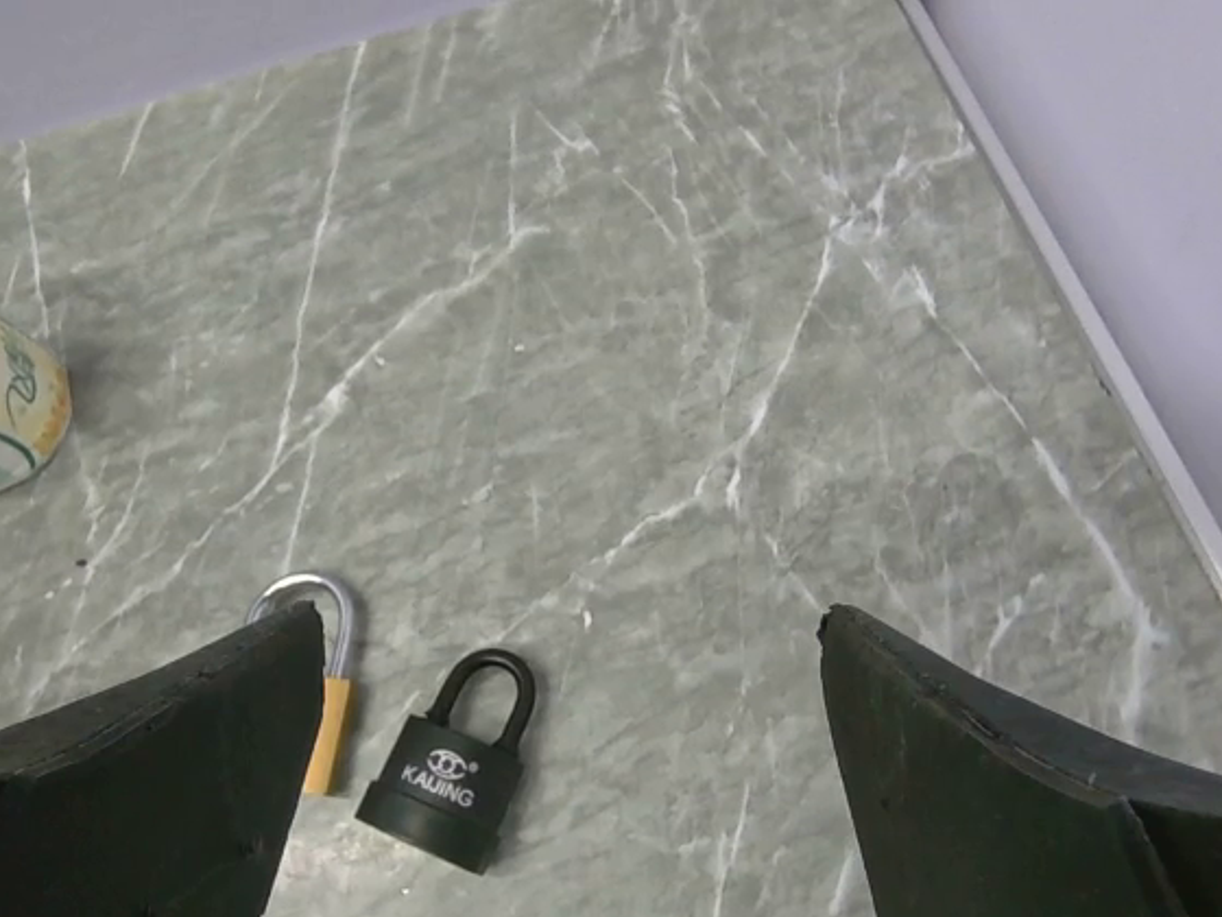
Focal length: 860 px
[request] The length of the black padlock at pixel (441, 793) is what?
[reply] about 3.4 inches
[request] open gripper how much for the black padlock at pixel (441, 793)?
[reply] about 2.1 inches
